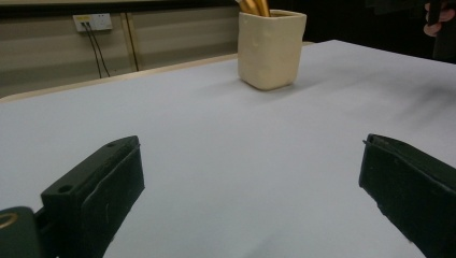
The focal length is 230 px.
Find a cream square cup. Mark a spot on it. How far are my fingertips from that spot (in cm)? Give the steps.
Where the fingertips would meet: at (248, 144), depth ≈ 11.4 cm
Cream square cup: at (270, 40), depth ≈ 32.5 cm
Ahead = object depth - fingertip depth = 32.5 - 11.4 = 21.1 cm
Right of the fingertips ≈ 4.9 cm
Down from the fingertips ≈ -13.2 cm
Total distance = sqrt(ahead^2 + right^2 + down^2) = sqrt(21.1^2 + 4.9^2 + (-13.2)^2) = 25.4 cm
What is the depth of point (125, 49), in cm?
136.3
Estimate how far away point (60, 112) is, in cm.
31.4
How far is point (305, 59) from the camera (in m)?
0.513
